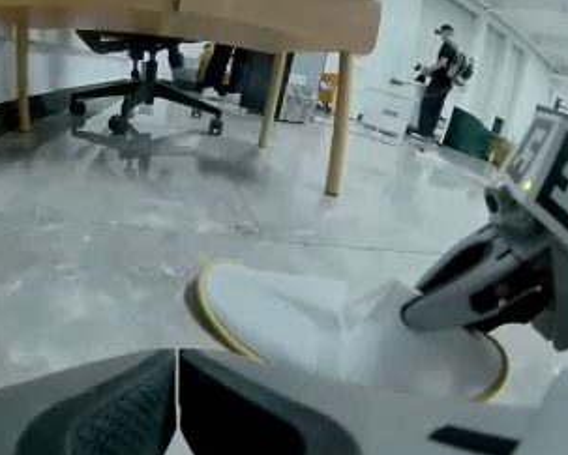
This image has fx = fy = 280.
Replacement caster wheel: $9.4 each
Prompt: What's the z-distance of the slipper at (310, 315) from the camera?
Response: The depth is 0.288 m.

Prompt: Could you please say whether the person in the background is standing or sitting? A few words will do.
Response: Standing up

Prompt: What is the true 3D distance from point (269, 321) to the office chair at (143, 83)?
Response: The distance is about 1.070 m.

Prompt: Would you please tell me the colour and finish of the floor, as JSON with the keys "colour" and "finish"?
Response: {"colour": "grey", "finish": "shiny"}

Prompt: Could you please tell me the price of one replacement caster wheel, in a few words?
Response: $9.4 each

Prompt: From where this photo was taken, how far away is the office chair at (143, 83)?
Response: Looks like 0.933 m.

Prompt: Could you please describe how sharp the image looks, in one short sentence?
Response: The image looks somewhat soft and blurry.

